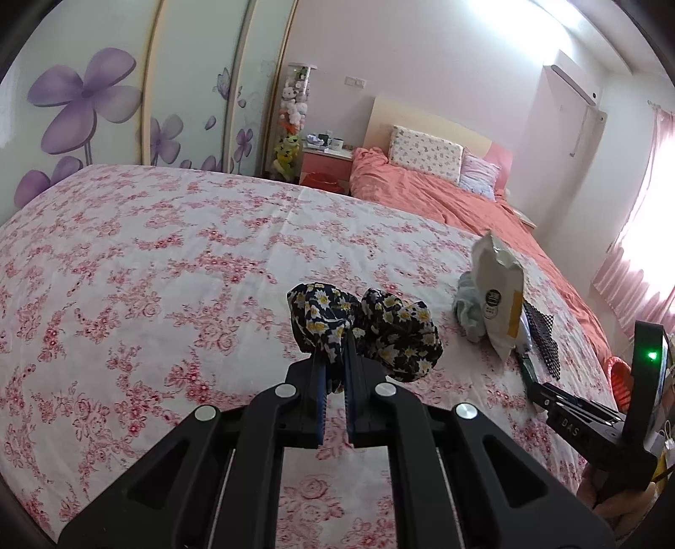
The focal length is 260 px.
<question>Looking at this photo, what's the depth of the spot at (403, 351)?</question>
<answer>0.118 m</answer>
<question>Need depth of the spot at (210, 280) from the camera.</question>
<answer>0.229 m</answer>
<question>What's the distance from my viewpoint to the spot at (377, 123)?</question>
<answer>1.987 m</answer>
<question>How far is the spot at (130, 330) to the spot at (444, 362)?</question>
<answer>0.276 m</answer>
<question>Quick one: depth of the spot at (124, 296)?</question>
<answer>0.182 m</answer>
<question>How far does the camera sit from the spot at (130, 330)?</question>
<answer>0.160 m</answer>
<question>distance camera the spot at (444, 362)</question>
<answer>0.215 m</answer>
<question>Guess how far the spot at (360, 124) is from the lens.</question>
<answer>2.090 m</answer>
